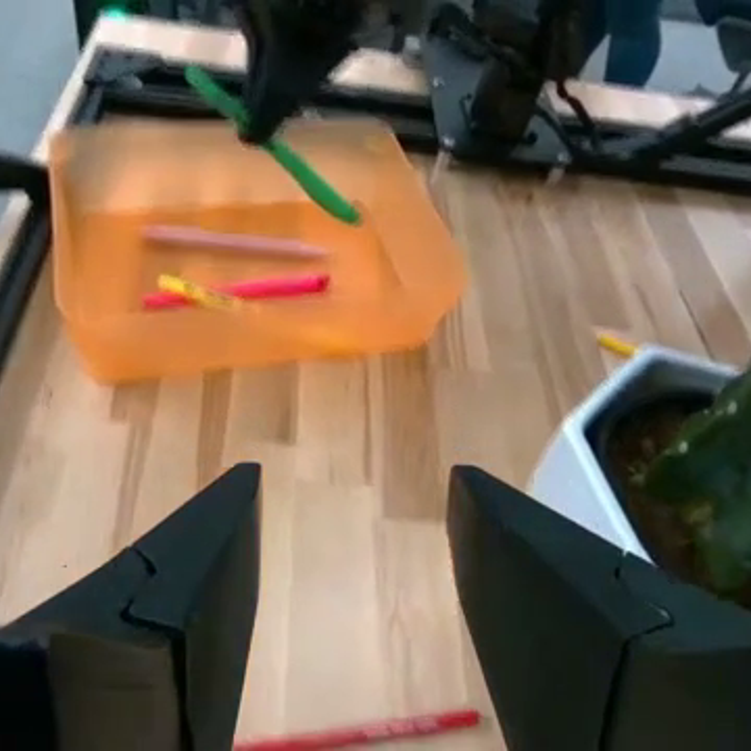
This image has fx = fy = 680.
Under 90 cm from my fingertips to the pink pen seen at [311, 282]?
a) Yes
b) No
a)
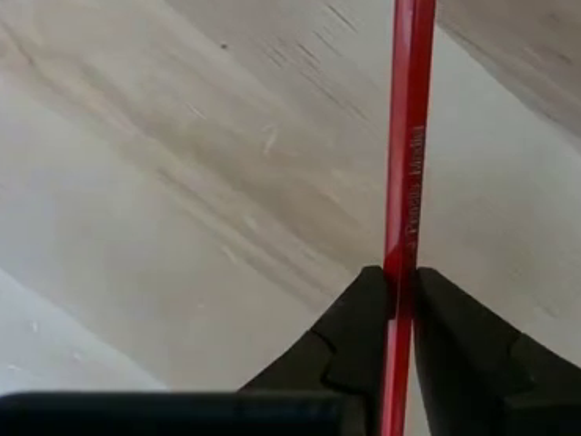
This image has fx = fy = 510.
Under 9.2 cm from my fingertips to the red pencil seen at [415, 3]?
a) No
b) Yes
b)
